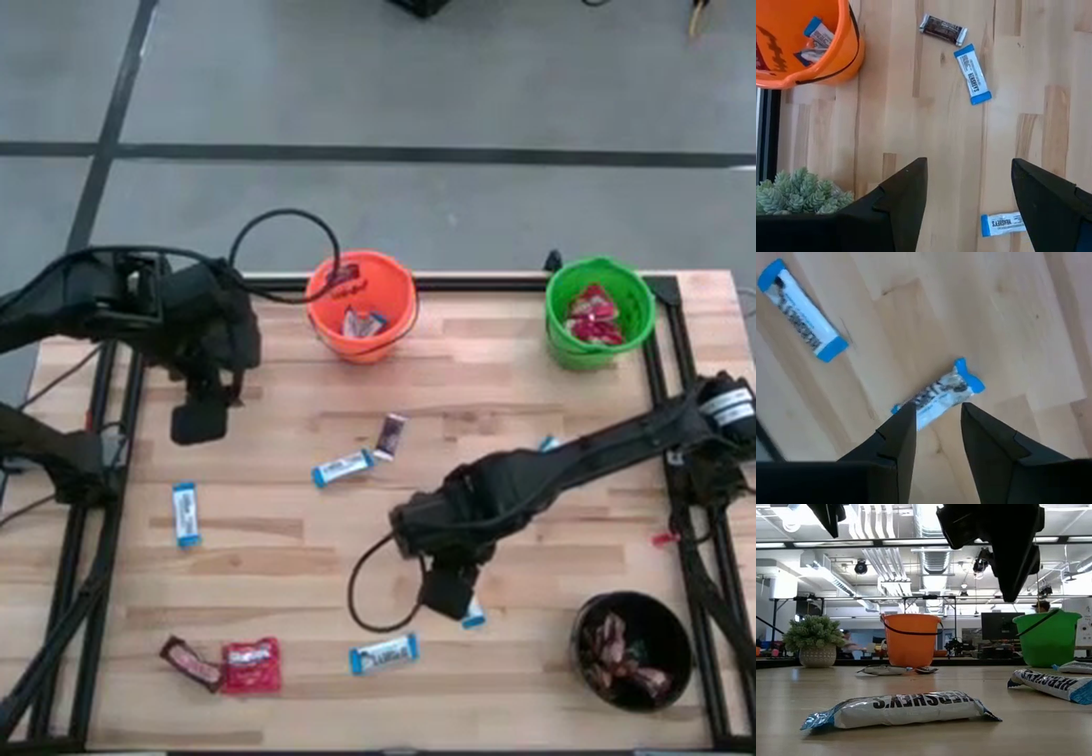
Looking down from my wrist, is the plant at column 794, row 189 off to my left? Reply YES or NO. YES.
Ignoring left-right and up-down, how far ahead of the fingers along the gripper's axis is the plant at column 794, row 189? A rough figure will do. Roughly 151 millimeters.
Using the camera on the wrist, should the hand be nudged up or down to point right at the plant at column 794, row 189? Down.
